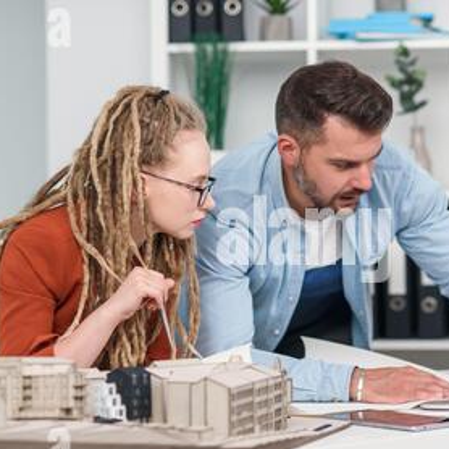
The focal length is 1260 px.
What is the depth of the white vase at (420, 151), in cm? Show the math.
Edges: (419, 124), (429, 172)
True size: about 15.5 cm
Apparent size = sqrt((429 - 419)^2 + (172 - 124)^2) = 49 px
Distance = focal length * true size / apparent size = 1260 * 15.5 / 49 = 398.6 cm
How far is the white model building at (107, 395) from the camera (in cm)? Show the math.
Edges: (104, 371), (104, 421)
True size: about 6.1 cm
Apparent size = 421 - 371 = 50 px
Distance = focal length * true size / apparent size = 1260 * 6.1 / 50 = 153.7 cm
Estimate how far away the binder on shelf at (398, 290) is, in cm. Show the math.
Edges: (396, 241), (395, 339)
True size: about 30.4 cm
Apparent size = sqrt((396 - 395)^2 + (339 - 241)^2) = 98 px
Distance = focal length * true size / apparent size = 1260 * 30.4 / 98 = 390.9 cm
